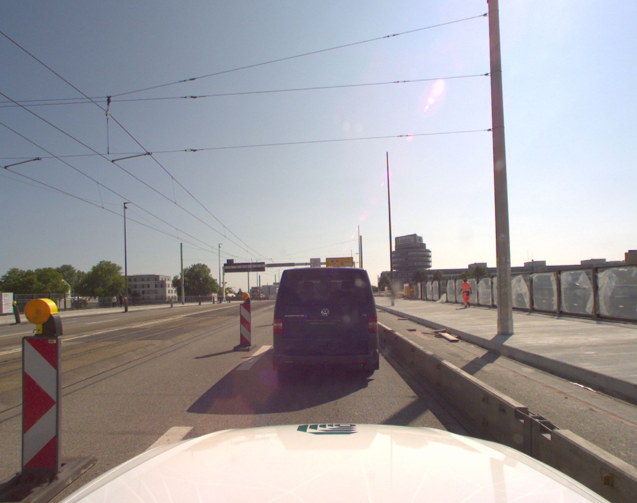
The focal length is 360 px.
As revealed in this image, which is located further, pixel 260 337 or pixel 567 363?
pixel 260 337

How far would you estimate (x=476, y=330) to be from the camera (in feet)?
36.5

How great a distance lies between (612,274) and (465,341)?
237 inches

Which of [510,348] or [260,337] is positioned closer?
[510,348]

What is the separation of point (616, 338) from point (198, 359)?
9731 mm

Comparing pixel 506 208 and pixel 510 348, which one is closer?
pixel 510 348

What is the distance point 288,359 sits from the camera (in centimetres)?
567

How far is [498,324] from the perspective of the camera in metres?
10.2

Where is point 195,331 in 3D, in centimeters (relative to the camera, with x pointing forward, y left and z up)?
(1227, 428, -275)

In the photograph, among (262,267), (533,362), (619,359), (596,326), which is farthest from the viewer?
(262,267)

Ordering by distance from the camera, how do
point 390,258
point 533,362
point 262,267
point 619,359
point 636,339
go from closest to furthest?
point 619,359 < point 533,362 < point 636,339 < point 390,258 < point 262,267

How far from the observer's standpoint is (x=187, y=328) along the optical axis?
13.1m

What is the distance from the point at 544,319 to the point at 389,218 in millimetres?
16575

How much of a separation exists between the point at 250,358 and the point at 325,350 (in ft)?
9.26

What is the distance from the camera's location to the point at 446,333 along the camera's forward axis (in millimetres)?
11928

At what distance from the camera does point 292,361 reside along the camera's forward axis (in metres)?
5.61

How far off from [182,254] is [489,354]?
55.6 m

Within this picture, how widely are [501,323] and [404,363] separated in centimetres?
463

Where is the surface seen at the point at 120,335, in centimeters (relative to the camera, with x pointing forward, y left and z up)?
(1130, 634, -266)

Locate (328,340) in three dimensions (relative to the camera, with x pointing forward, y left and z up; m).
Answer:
(5.74, -0.16, -1.45)

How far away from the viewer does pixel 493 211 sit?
409 inches

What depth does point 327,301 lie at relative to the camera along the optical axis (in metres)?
5.89

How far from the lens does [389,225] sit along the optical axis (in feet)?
93.8
